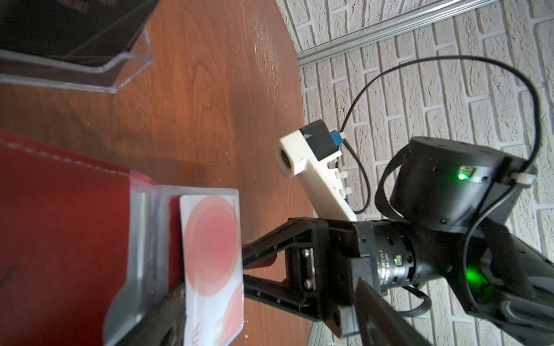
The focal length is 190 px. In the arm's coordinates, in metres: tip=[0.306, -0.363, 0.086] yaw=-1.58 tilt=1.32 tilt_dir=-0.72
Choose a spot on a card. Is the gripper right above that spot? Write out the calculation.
Card: at (205, 319)
Spot straight below the gripper: (161, 285)
Offset right in the image: about -0.005 m (measured parallel to the ground, though from here the point appears right of the landing spot)
Offset up in the image: about -0.012 m
Image right, in the arm's axes = (cos(yaw), sin(yaw)) = (cos(-1.58), sin(-1.58)) = (-0.009, -1.000)
Image up, in the arm's axes = (-sin(yaw), cos(yaw)) = (1.000, -0.009)
Move = offset right * image right + offset up * image up = -0.005 * (-0.009, -1.000) + (-0.012) * (1.000, -0.009) = (-0.012, 0.005) m
Target = tip + move = (0.306, -0.363) + (-0.012, 0.005) = (0.294, -0.358) m
Length of the move = sqrt((-0.012)^2 + 0.005^2) = 0.013 m
Lined up (within 0.02 m)? 0.013 < 0.02, so yes
